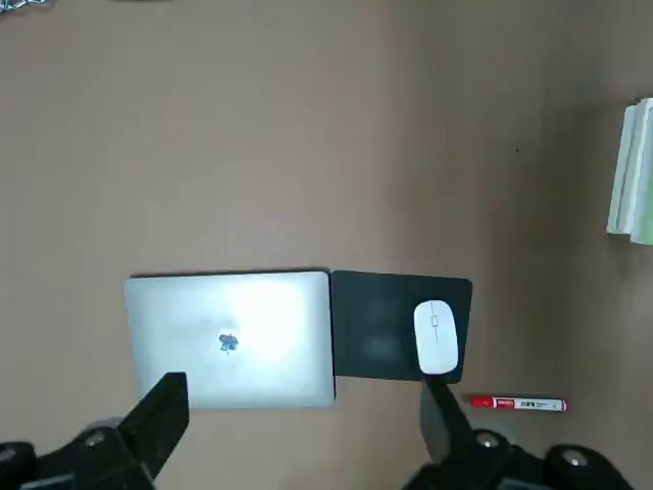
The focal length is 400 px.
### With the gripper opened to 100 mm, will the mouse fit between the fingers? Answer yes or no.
yes

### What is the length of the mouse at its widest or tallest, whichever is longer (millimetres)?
The overall length of the mouse works out to 111 mm.

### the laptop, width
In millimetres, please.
Edge to edge, the laptop spans 211 mm.

